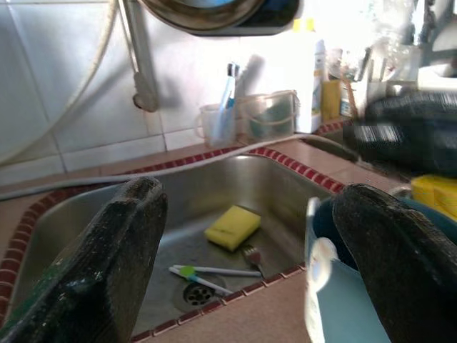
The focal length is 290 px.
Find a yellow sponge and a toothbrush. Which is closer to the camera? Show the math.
Yellow sponge: at (237, 223), depth ≈ 56.0 cm
Toothbrush: at (188, 271), depth ≈ 48.4 cm
Compare the depths: 48.4 < 56.0
Closer to the camera: toothbrush
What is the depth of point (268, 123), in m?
0.553
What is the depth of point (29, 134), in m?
0.485
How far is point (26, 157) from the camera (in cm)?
49.4
